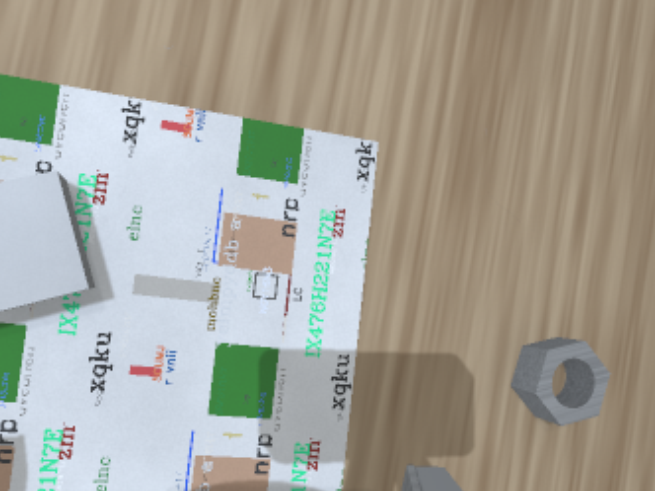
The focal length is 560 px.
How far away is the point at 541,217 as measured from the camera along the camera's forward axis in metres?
0.210

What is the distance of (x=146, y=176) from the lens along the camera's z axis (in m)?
0.159

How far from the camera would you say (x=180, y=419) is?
0.518ft

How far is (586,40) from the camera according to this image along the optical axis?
0.220m

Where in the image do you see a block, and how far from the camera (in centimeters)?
[8, 243], 13.2 centimeters

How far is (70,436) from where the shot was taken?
0.149m

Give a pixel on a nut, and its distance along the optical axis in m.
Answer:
(577,385), 0.203 m

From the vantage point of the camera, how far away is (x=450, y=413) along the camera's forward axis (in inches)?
7.66

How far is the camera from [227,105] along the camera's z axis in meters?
0.177

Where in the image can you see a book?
(14,420)

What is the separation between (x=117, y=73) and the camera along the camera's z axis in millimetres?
167
